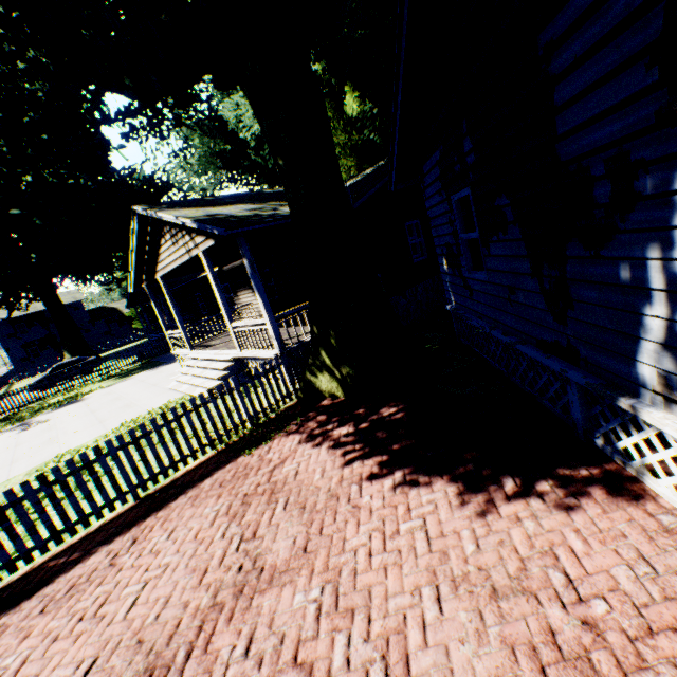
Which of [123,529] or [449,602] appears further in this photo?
[123,529]

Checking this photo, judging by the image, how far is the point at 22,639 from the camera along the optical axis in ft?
13.1

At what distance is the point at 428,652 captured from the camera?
268 centimetres

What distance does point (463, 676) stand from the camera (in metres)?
2.47

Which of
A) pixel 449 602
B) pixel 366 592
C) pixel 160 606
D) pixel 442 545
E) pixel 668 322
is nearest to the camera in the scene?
pixel 668 322

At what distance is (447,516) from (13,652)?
17.0 feet

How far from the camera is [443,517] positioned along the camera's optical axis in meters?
3.85

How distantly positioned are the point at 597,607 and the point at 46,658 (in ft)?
17.8

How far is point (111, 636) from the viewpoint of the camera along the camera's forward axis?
3.67m

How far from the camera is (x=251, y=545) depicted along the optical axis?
433 centimetres

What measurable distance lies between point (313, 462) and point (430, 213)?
21.0 ft

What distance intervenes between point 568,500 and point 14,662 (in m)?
6.28

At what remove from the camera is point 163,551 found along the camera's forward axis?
15.5 ft

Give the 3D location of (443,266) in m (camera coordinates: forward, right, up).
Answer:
(8.48, 2.64, 1.82)

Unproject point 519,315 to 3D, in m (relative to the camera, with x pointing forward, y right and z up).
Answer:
(5.10, 2.73, 0.34)

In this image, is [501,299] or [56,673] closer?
[56,673]

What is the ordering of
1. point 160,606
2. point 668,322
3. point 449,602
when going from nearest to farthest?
point 668,322, point 449,602, point 160,606

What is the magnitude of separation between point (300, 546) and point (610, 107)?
17.0 ft

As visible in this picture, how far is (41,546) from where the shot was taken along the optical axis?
5.34 metres

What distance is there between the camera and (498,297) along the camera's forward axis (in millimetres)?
5684

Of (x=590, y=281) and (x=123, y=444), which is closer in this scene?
(x=590, y=281)

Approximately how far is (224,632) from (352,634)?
4.37 feet

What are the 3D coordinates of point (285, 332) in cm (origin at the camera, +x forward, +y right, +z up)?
(1286, -203, 22)
